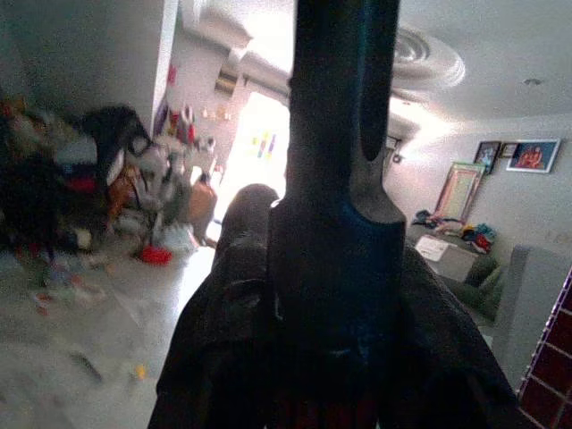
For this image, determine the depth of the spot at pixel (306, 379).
2.4 inches
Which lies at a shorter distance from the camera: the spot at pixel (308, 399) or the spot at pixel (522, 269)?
the spot at pixel (308, 399)
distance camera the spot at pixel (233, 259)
2.7 inches
